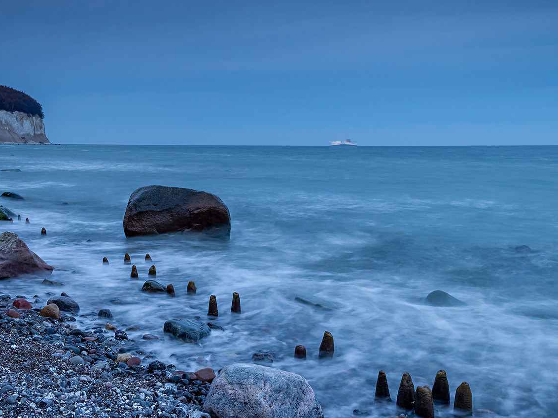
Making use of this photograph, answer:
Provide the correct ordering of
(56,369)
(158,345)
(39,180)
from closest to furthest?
(56,369), (158,345), (39,180)

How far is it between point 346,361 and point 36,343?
3024 mm

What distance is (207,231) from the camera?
10988 mm

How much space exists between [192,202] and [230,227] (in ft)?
6.90

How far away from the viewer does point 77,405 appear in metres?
3.33

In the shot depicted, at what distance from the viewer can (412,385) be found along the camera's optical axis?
4.13m

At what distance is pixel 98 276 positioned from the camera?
7378 mm

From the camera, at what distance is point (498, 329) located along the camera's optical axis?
6460 mm

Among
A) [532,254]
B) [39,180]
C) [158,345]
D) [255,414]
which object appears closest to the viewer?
[255,414]

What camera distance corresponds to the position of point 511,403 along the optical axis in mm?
4503

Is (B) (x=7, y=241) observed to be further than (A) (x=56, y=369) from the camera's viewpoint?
Yes

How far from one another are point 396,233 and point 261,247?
14.5 ft

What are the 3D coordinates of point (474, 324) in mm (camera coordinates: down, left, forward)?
(1514, -2547, 6576)

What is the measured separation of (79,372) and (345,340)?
300cm

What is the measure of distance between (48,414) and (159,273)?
4.75 meters

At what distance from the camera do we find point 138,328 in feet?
17.6

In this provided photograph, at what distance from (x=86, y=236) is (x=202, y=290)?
5.03 meters

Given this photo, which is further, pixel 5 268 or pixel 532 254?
pixel 532 254

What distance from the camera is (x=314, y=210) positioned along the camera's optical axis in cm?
1773

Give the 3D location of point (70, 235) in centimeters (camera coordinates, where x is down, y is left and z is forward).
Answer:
(61, 477, 1103)

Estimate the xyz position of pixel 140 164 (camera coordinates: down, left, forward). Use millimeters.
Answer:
(-4333, 13604, 48026)

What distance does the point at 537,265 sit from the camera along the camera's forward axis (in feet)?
33.8
